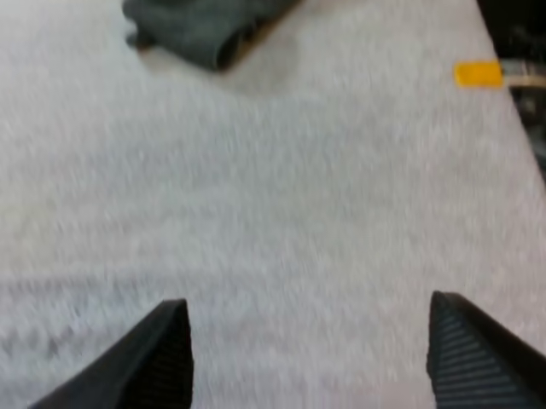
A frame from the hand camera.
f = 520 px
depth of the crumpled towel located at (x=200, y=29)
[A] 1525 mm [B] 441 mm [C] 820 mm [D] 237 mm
[B] 441 mm
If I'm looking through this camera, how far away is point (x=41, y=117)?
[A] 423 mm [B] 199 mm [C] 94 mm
[A] 423 mm
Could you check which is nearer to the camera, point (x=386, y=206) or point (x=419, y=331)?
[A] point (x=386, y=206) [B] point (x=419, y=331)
[B] point (x=419, y=331)
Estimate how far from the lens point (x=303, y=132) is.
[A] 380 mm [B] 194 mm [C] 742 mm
[A] 380 mm
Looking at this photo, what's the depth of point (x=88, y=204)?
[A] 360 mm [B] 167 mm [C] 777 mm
[A] 360 mm
